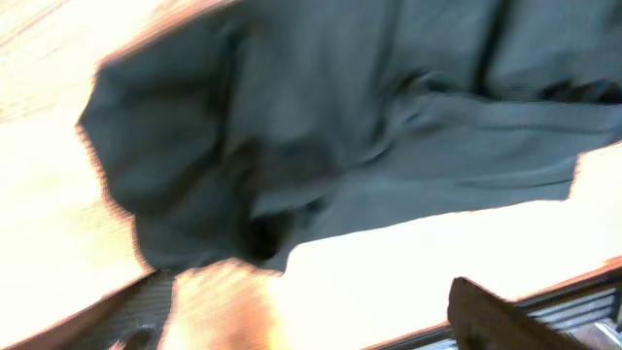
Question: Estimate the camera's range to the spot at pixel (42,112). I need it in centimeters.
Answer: About 21.1 cm.

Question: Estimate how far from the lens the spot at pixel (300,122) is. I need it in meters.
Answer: About 0.229 m.

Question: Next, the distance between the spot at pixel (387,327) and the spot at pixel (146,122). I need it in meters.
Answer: About 0.330 m.

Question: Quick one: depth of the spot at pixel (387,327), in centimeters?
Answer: About 36.7 cm.

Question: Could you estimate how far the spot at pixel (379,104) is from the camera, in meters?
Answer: About 0.228 m.

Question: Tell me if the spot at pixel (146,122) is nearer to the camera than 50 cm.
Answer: Yes.

